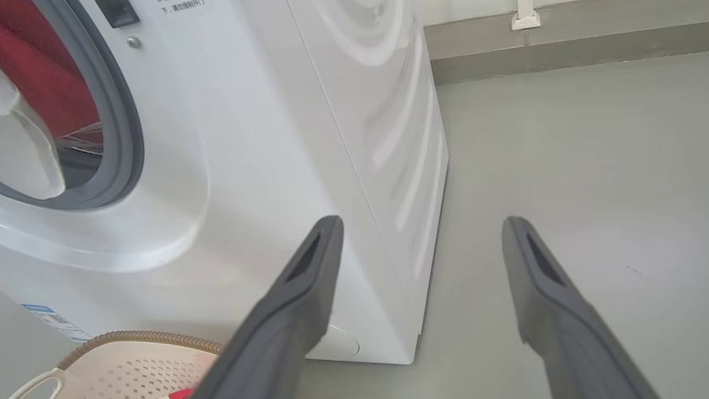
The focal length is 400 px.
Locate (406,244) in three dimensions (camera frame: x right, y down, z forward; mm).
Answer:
(64, 55, 489)

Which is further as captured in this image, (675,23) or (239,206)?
(675,23)

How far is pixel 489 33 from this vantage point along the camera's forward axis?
106.2 centimetres

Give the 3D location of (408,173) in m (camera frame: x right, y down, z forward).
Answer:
(0.069, -0.033, 0.512)

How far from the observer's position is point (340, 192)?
0.333m

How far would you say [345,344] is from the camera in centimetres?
48.5

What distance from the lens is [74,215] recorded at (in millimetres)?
468

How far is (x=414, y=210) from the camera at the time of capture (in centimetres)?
53.2

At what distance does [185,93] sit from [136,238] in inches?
9.53

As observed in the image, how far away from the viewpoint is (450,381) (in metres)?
0.488

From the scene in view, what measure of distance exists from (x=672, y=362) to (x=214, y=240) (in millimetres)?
512

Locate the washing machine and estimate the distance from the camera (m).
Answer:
[311, 74], 0.298 m

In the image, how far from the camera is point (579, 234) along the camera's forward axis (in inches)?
22.87

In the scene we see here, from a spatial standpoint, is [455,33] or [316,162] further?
[455,33]

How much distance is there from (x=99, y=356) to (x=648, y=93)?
3.502ft

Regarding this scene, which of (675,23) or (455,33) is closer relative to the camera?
(675,23)

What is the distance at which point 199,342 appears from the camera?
1.548 ft

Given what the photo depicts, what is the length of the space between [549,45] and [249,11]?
2.981ft
